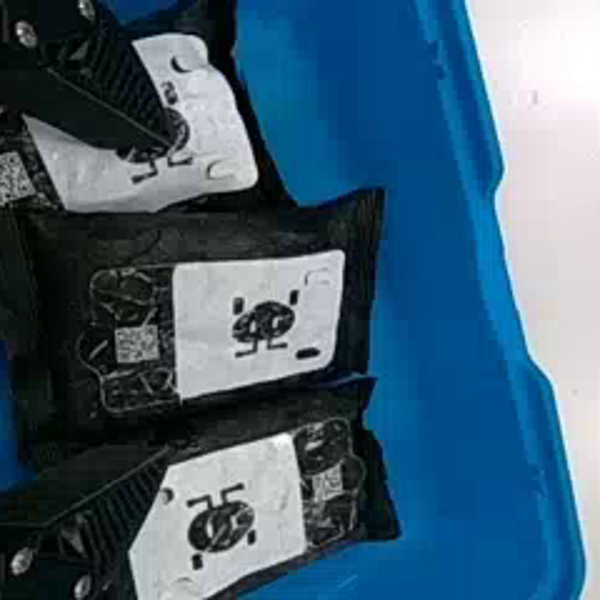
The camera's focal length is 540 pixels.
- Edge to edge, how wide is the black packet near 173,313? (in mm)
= 72
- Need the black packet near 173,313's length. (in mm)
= 131
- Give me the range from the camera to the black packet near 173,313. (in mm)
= 185
